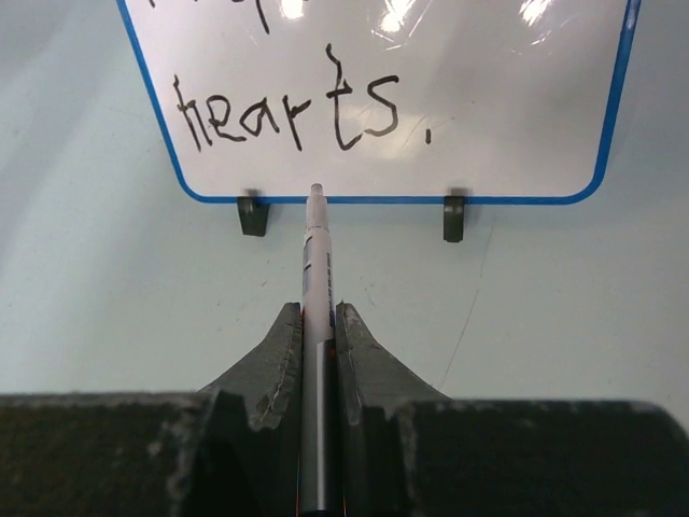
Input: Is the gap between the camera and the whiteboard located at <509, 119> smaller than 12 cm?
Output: No
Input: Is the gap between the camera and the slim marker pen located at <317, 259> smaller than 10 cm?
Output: No
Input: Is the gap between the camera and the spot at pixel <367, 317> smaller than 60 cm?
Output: Yes
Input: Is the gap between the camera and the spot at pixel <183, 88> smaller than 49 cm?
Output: Yes
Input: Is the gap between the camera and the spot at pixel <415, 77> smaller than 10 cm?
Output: No
